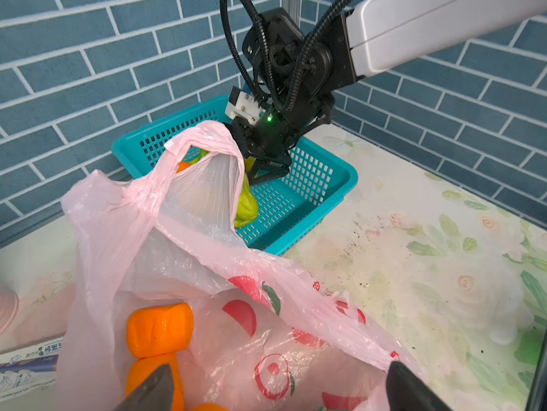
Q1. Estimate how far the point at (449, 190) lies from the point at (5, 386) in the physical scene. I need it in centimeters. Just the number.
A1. 76.9

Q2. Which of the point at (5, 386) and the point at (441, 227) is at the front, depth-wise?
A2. point at (5, 386)

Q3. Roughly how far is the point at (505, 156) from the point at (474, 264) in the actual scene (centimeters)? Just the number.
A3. 24.3

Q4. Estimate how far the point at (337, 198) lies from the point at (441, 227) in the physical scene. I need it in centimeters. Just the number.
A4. 25.1

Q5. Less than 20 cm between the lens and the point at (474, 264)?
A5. No

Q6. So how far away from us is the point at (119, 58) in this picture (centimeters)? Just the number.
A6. 47.3

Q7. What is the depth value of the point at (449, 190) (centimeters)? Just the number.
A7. 52.6

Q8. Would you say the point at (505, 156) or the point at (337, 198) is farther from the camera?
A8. point at (505, 156)

